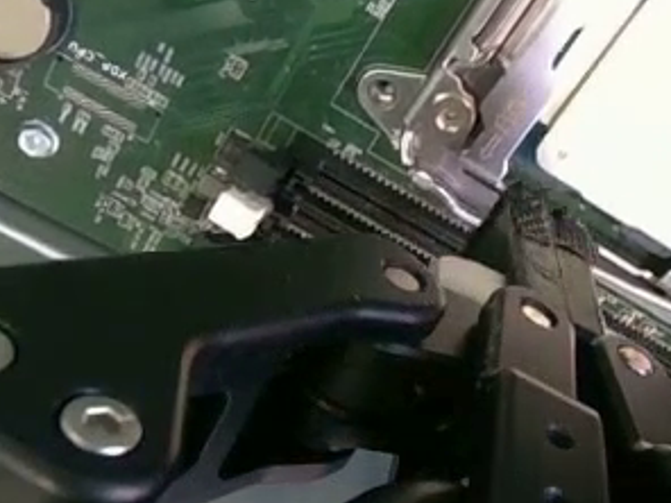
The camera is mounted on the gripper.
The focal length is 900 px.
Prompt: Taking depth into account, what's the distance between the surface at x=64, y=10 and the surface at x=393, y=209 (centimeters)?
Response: 7.0 centimeters

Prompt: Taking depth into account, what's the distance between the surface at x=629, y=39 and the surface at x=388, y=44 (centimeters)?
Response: 4.3 centimeters

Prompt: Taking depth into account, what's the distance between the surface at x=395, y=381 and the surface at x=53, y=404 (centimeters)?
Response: 4.5 centimeters

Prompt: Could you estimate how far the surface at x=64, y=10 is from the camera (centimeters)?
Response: 17.3 centimeters

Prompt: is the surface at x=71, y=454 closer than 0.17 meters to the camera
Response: Yes

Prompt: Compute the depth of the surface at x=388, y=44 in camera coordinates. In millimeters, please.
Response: 167 millimeters

